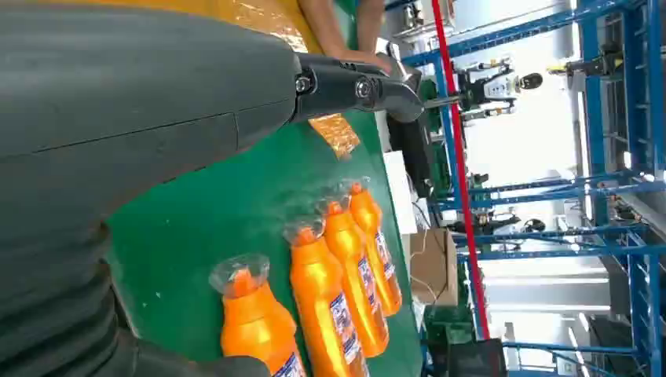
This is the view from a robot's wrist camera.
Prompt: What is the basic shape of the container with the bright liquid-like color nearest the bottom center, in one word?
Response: Cylindrical

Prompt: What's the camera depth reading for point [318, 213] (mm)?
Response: 557 millimetres

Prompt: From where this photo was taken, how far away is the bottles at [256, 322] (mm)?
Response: 330 millimetres

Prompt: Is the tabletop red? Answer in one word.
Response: No

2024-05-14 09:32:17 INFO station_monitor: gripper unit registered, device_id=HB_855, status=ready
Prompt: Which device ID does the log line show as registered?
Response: The device ID is HB_855.

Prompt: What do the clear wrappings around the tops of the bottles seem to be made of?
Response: They seem to be made of thin, transparent plastic.

